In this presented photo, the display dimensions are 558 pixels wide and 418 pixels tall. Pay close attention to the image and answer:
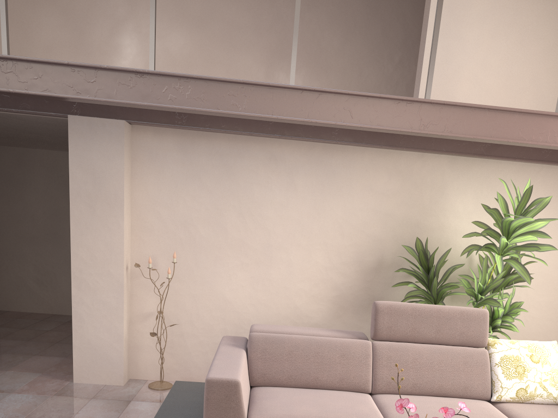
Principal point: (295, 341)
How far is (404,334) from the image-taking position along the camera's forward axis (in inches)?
128

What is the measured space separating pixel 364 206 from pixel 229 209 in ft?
3.55

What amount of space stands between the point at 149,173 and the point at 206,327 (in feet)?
4.24

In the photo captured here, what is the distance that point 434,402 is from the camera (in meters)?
3.05

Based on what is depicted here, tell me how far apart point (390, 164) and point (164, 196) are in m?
1.80

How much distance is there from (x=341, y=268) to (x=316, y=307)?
388mm

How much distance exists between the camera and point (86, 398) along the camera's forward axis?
370cm

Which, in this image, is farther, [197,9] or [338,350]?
[197,9]

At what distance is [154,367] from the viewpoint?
420 centimetres

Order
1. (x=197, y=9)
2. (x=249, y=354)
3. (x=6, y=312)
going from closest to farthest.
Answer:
(x=249, y=354)
(x=197, y=9)
(x=6, y=312)

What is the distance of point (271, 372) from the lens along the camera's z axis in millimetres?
3097

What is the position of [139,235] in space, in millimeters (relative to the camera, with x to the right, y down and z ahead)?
(-1248, -837, 3938)

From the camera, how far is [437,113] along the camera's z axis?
3.17 meters

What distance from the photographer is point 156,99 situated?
10.1 feet

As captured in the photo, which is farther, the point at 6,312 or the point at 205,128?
the point at 6,312

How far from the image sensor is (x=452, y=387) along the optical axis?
3174mm

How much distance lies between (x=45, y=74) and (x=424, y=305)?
9.08 ft

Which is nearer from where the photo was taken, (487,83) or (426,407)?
(426,407)

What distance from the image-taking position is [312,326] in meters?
4.18

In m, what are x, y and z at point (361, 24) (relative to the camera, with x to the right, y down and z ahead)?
(0.71, -3.40, 5.30)

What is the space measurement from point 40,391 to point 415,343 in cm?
280

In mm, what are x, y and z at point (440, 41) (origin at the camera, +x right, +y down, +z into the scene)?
(1116, -2312, 3805)

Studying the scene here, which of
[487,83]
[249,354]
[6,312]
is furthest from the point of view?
[6,312]
